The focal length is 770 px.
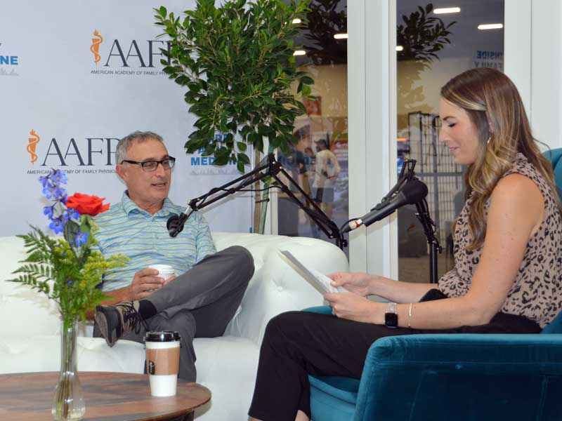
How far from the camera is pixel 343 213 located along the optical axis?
15.0 feet

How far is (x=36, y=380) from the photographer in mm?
2264

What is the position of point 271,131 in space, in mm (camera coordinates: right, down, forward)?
(-50, -419, 4109)

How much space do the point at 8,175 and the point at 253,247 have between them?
5.17 ft

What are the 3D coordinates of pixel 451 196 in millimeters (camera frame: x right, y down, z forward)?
(877, -74, 3986)

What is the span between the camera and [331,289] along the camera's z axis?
2.40 metres

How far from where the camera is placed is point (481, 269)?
2.09 metres

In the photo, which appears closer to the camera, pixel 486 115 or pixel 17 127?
pixel 486 115

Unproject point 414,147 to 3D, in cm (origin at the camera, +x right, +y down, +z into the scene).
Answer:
(72, -34, 418)

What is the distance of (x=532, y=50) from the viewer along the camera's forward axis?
3.38 meters

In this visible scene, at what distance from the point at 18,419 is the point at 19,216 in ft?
8.37

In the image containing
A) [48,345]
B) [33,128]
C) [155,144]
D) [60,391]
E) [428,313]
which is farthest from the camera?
[33,128]

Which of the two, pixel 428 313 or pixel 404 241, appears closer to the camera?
pixel 428 313

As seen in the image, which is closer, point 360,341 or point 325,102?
point 360,341

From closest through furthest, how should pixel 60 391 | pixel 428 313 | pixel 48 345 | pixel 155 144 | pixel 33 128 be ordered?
pixel 60 391, pixel 428 313, pixel 48 345, pixel 155 144, pixel 33 128

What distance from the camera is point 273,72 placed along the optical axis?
13.1 ft

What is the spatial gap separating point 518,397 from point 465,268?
0.48 m

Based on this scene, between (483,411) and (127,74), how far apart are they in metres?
3.23

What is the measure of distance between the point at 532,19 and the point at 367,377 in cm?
211

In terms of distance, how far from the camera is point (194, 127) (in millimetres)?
4684

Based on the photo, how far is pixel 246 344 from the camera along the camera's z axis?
3.10 m

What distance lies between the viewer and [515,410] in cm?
193

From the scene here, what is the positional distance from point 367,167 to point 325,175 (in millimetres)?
374
